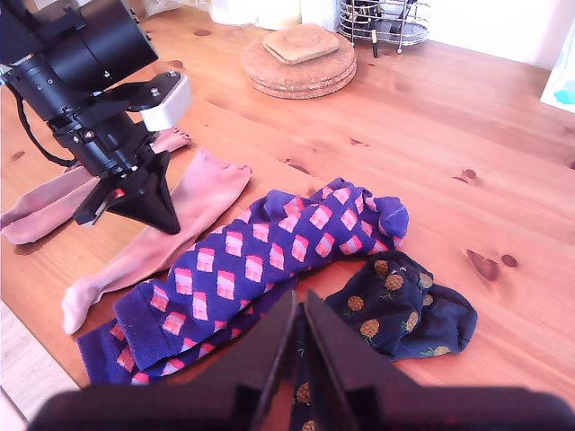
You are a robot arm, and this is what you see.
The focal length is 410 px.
**Question:** I want to know how far the dark dotted socks near <405, 305> is from the camera. In cm, please.
**Answer:** roughly 32.2 cm

**Question:** does the wooden table near <467, 117> exceed 30 cm in distance from the camera
Reply YES or NO.
**Answer:** YES

**Question:** how much behind point <141, 358> is point <296, 130>
In cm, please.
**Answer:** roughly 25.9 cm

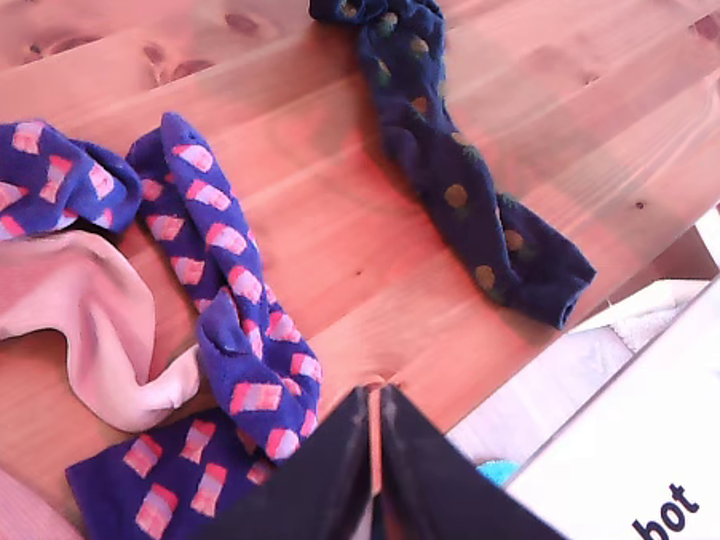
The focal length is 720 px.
**Question:** I want to know how far the table near <292, 179> is from the camera. In cm, please.
**Answer:** roughly 44.8 cm

**Question:** does point <589, 197> exceed 20 cm in distance from the camera
Reply YES or NO.
**Answer:** YES

**Question:** how much behind point <149, 328> is point <700, 420>
In cm, please.
**Answer:** roughly 7.4 cm

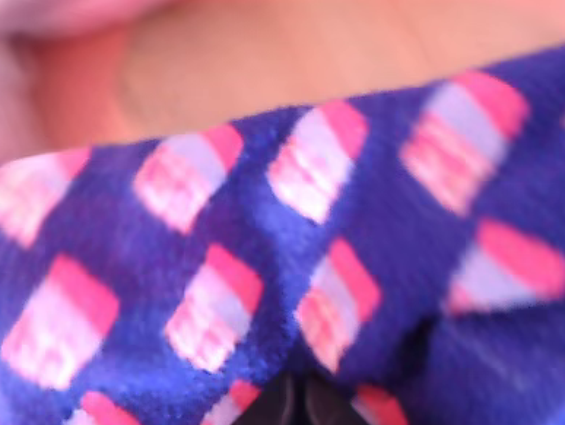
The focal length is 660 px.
**Question:** I want to know how far the navy diamond sock near <251, 311> is from the camera. In cm, please.
**Answer:** roughly 11.0 cm

**Question:** does point <304, 284> exceed 20 cm in distance from the camera
Reply YES or NO.
**Answer:** NO

